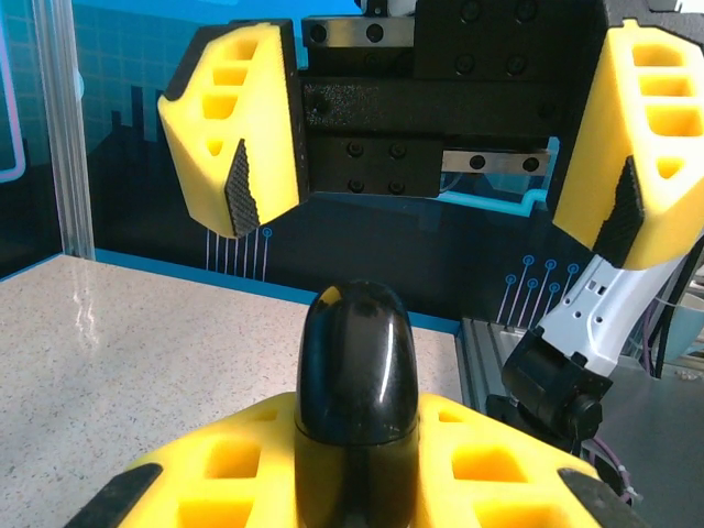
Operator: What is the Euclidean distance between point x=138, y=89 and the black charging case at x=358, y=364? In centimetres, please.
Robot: That's roughly 78.5 cm.
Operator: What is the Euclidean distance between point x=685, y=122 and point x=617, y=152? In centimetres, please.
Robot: That's roughly 1.6 cm.
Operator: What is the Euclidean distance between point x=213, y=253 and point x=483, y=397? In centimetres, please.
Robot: That's roughly 52.1 cm.
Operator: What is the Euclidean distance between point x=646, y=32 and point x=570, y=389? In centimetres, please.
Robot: That's roughly 33.9 cm.
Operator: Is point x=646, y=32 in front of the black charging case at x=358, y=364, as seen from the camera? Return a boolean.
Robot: false
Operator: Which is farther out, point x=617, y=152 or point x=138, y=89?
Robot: Point x=138, y=89 is the more distant one.
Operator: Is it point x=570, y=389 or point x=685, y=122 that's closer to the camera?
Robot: Point x=685, y=122 is closer.
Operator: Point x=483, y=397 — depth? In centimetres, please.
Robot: Estimated at 55.8 cm.
